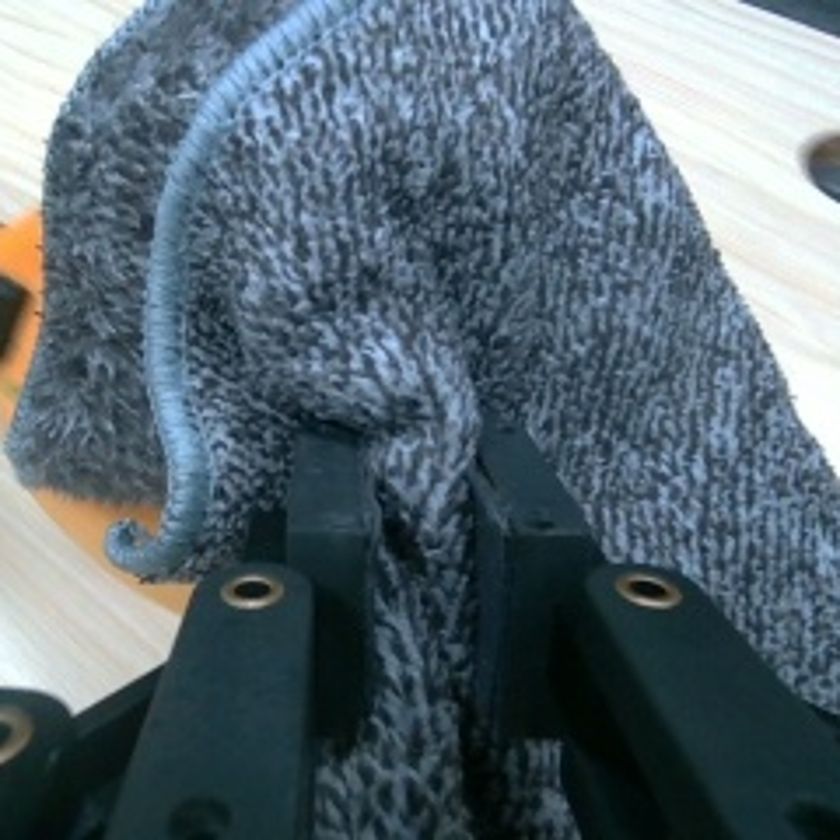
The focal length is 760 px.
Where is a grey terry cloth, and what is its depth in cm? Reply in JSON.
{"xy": [379, 243], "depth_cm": 8.7}
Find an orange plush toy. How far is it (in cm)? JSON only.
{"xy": [1, 246], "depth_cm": 20.5}
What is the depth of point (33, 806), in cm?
5.2
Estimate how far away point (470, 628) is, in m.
0.084
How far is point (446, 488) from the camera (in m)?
0.086
